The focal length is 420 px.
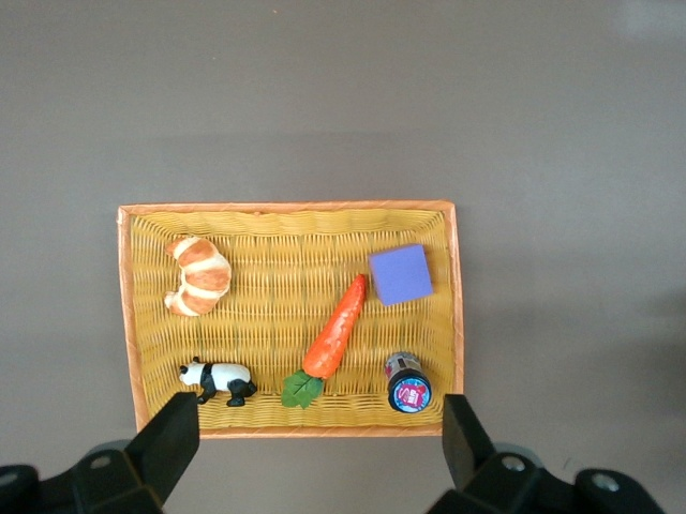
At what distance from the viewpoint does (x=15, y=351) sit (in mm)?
553

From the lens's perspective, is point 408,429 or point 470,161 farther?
point 470,161

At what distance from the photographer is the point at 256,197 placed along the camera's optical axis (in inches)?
21.46

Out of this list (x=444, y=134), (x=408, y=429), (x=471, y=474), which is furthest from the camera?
(x=444, y=134)

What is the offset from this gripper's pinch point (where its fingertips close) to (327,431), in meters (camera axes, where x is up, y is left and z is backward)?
(-0.142, 0.013, -0.335)

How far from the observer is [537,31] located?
53.6cm

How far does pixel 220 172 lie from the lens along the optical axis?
1.780 ft

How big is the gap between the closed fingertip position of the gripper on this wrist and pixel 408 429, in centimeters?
38.0

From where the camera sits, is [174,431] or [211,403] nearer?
[174,431]

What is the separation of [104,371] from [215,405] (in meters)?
0.164

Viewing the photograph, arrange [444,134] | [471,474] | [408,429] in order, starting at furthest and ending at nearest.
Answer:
[444,134] → [408,429] → [471,474]

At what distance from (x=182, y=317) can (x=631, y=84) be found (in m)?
0.667

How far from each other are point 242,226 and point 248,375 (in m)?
0.191

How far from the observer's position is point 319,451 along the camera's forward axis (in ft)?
1.869

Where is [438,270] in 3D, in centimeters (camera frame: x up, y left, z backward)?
(-1.1, -11.4, -51.2)

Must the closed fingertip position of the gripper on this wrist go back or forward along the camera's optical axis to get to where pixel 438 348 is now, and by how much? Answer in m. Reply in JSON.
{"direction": "forward", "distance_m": 0.361}

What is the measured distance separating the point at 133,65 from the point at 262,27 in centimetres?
17.3

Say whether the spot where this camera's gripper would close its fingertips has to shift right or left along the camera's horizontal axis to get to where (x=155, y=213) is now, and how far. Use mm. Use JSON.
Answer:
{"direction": "left", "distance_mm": 215}

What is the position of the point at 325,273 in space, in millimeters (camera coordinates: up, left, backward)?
(-16, 28, -548)

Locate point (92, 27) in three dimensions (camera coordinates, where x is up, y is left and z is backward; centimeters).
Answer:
(30.0, 32.5, -52.7)

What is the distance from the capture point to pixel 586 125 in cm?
54.5

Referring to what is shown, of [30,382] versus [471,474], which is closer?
[471,474]

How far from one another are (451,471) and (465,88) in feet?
1.690

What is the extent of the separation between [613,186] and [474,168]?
7.50 inches

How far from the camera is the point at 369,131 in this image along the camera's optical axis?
542 mm

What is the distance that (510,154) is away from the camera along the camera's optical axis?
54.6 centimetres

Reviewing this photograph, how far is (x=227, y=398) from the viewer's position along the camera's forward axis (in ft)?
1.777
